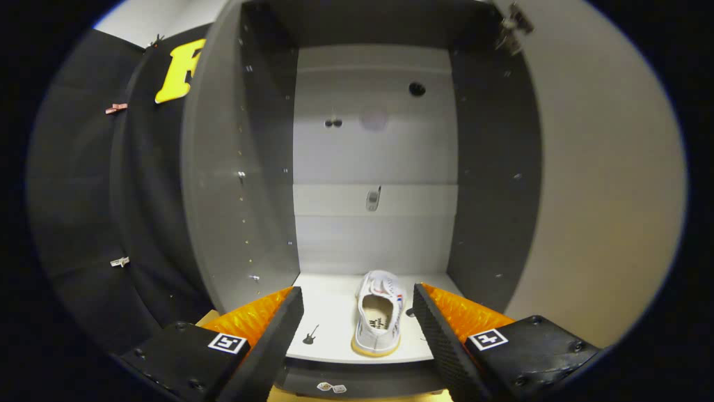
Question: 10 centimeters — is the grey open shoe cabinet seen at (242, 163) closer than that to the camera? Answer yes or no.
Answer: No

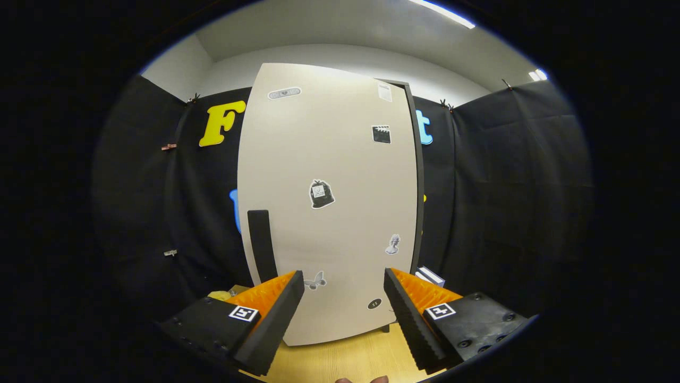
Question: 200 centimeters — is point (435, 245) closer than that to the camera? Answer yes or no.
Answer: Yes

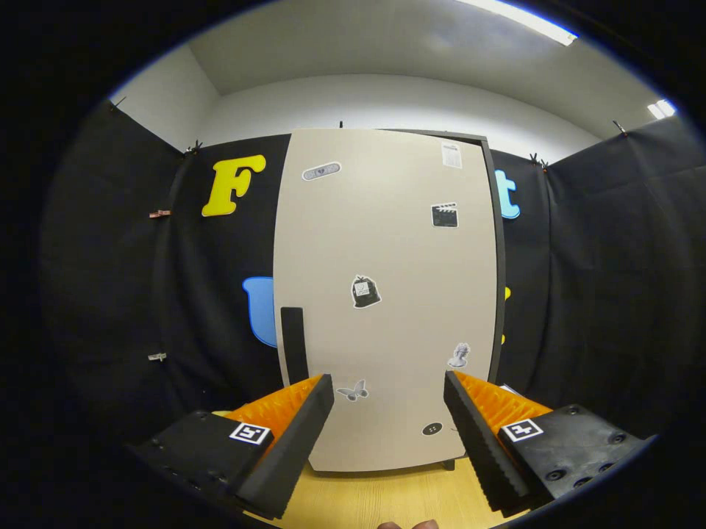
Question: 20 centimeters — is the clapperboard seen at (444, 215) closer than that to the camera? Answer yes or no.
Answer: No

